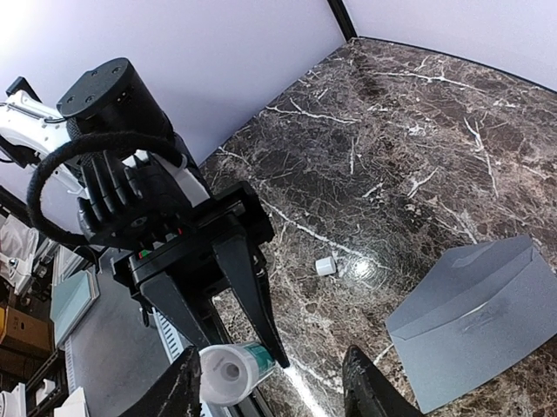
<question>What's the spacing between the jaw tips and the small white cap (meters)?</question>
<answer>0.312 m</answer>
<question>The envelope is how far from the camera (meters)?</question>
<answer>0.274 m</answer>
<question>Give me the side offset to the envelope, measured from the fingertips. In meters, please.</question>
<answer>Right 0.246 m</answer>
